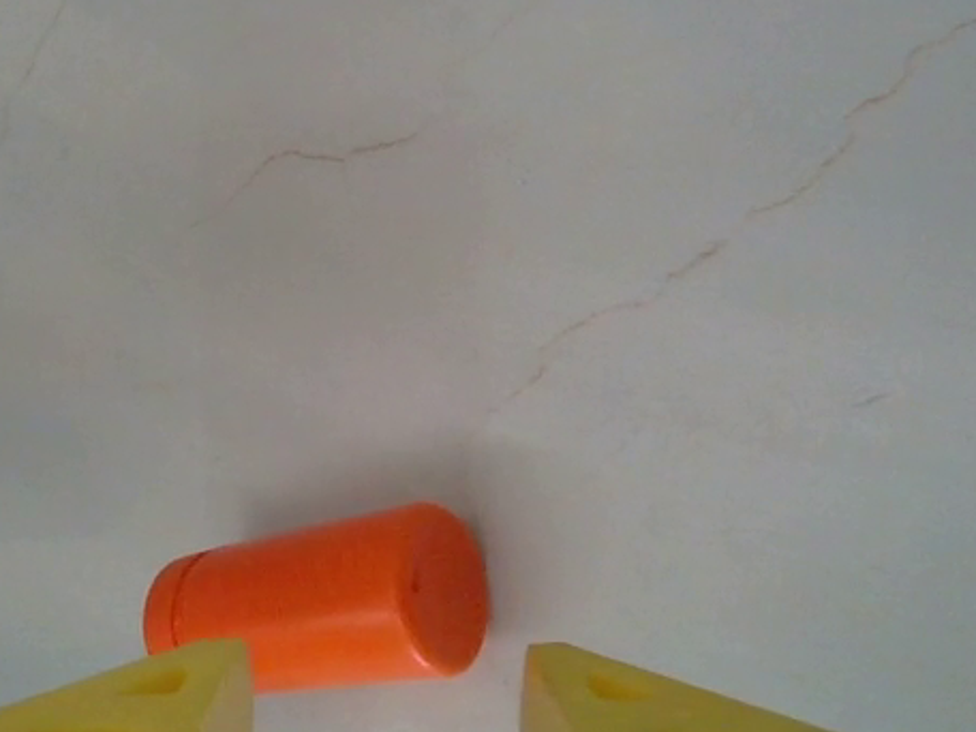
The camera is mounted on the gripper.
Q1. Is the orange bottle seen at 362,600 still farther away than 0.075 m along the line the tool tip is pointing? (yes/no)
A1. Yes.

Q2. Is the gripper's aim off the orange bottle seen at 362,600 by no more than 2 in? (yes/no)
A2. No.

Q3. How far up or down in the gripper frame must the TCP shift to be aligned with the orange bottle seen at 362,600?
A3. 0.091 m down.

